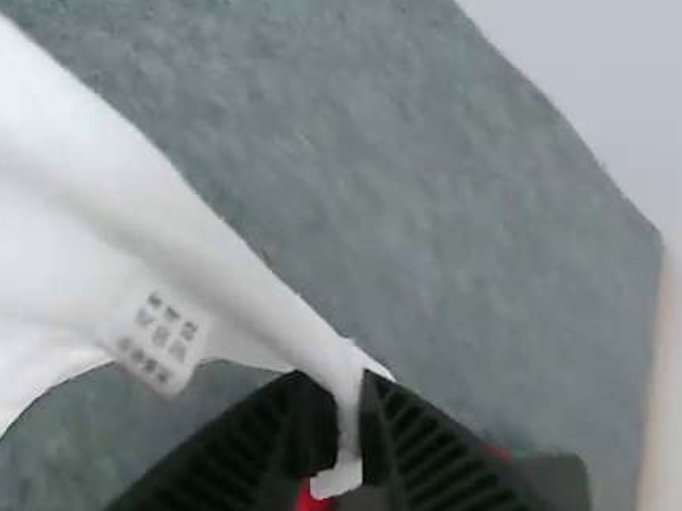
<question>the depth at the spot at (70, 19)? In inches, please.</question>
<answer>Roughly 11.3 inches</answer>
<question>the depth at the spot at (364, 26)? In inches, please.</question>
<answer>Roughly 15.6 inches</answer>
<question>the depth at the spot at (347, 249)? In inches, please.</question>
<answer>Roughly 14.1 inches</answer>
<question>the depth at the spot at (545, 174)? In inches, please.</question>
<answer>Roughly 19.3 inches</answer>
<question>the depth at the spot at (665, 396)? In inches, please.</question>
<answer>Roughly 20.7 inches</answer>
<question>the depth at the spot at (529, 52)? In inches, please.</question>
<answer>Roughly 19.9 inches</answer>
